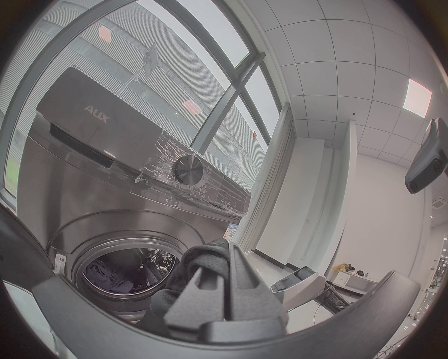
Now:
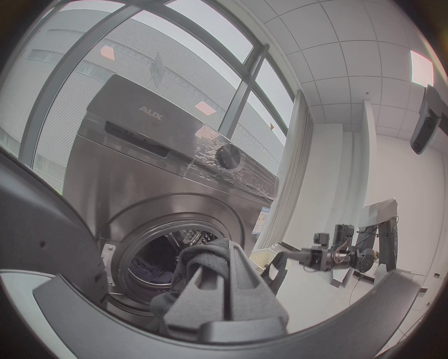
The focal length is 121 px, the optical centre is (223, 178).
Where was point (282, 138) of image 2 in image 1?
[264, 147]
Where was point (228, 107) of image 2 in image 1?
[212, 109]
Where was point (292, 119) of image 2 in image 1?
[276, 130]
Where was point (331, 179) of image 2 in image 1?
[307, 191]
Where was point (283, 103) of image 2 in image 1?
[269, 113]
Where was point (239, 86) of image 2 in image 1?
[228, 90]
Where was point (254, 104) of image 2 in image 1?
[241, 110]
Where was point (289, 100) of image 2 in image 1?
[276, 111]
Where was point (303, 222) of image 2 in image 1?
[277, 231]
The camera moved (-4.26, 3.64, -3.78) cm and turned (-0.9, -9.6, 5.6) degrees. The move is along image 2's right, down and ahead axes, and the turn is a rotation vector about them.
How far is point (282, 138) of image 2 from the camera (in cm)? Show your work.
Same point in image 1: (264, 147)
Lens distortion: too large to triangulate
Estimated depth: about 191.1 cm
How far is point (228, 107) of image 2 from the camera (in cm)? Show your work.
Same point in image 1: (212, 109)
Lens distortion: too large to triangulate
Estimated depth: about 118.7 cm
